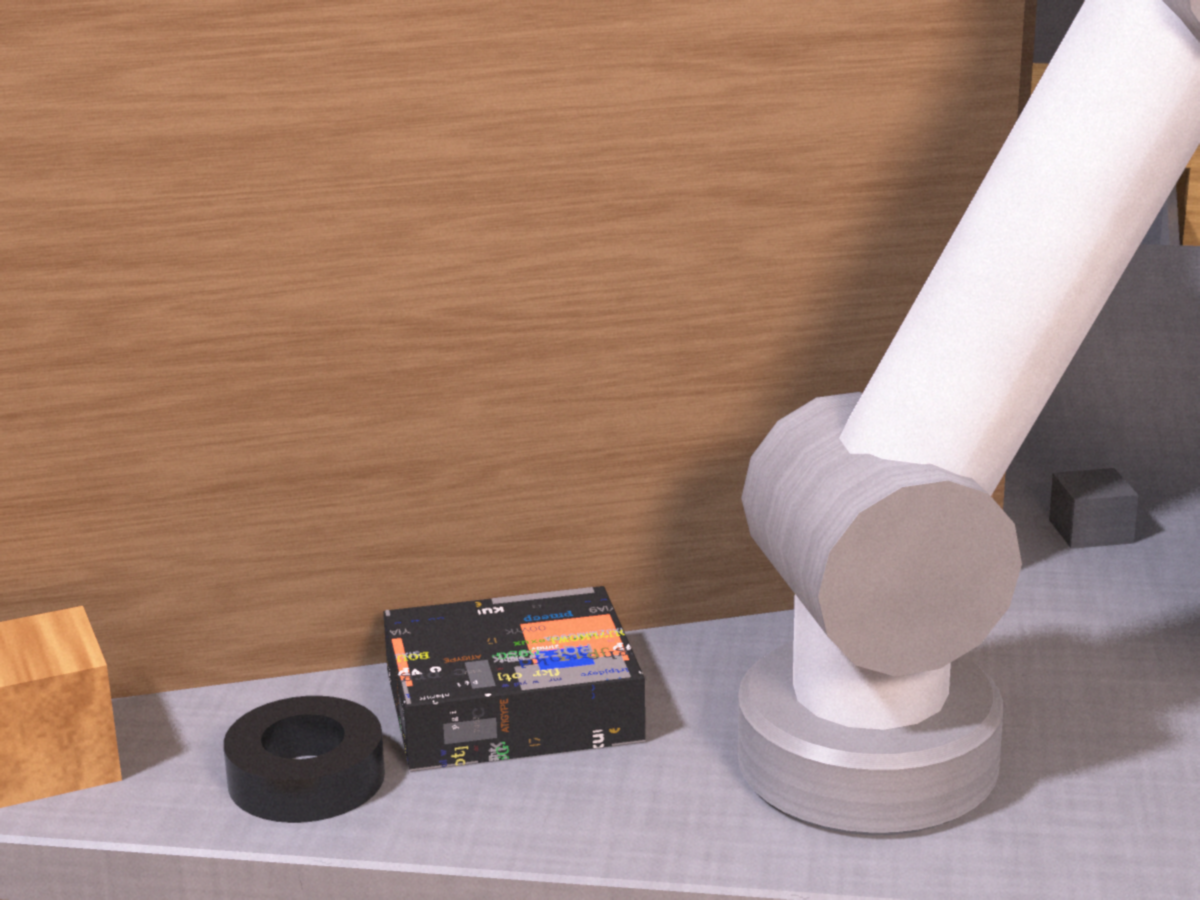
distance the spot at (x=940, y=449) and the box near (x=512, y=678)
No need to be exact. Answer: Estimated: 0.20 m.
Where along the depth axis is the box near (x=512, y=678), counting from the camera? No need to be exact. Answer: 0.82 m.
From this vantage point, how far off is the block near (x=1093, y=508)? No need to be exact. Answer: Depth: 0.97 m.
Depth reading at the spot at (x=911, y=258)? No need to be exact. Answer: I'd say 0.88 m.
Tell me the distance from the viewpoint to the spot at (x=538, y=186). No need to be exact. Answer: Close to 0.83 m.
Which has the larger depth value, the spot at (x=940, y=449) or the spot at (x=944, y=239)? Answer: The spot at (x=944, y=239) is the more distant one.
